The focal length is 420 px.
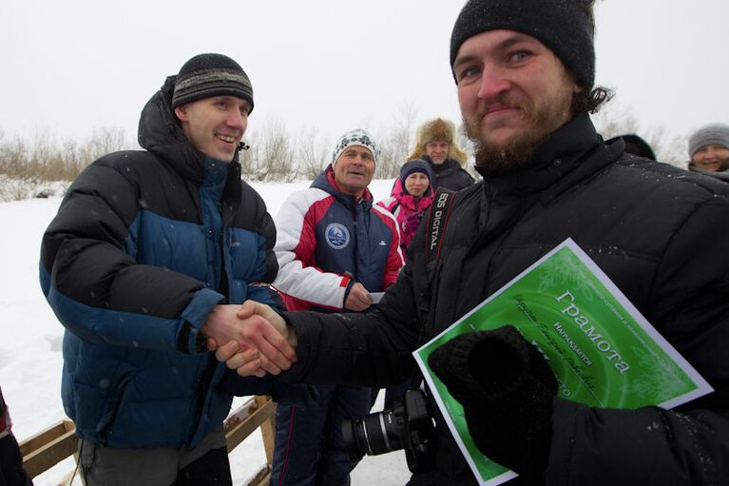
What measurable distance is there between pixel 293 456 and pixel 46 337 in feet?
15.5

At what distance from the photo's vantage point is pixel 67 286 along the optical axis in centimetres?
136

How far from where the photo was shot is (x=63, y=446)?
209 centimetres

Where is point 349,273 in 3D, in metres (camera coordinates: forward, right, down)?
(2.84, -0.10, 0.21)

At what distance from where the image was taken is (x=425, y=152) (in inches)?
192

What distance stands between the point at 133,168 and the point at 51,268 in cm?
49

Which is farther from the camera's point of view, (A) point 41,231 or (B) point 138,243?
(A) point 41,231

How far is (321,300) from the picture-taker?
2686 millimetres

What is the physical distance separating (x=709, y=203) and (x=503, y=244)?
0.45 meters

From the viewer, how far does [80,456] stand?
1711 millimetres

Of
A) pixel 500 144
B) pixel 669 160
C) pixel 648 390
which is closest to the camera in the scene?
pixel 648 390

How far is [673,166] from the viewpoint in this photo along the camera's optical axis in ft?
3.59

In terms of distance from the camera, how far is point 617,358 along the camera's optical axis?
89 cm

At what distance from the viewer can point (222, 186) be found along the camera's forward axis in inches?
75.7

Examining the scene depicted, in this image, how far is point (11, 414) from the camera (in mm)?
3938

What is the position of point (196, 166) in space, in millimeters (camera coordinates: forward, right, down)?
(1833, -736, -333)

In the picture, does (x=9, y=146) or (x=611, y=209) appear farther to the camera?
(x=9, y=146)

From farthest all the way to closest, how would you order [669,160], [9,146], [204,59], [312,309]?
[9,146] → [669,160] → [312,309] → [204,59]

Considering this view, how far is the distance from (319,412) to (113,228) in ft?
5.94

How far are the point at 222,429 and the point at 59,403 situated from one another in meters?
3.19

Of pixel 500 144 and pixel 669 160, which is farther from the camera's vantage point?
pixel 669 160

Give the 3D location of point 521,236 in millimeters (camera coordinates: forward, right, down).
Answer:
(1123, 420, -18)

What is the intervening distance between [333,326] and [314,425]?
1487mm
